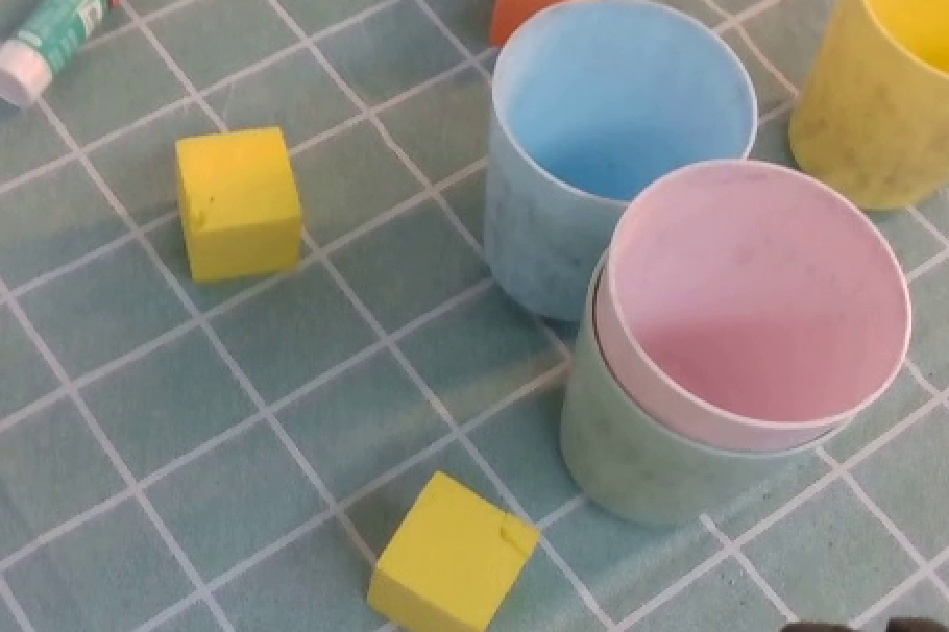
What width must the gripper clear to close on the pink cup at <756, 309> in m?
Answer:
0.08 meters
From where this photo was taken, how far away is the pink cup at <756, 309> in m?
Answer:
0.37 meters
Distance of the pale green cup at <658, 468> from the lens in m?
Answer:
0.34 meters
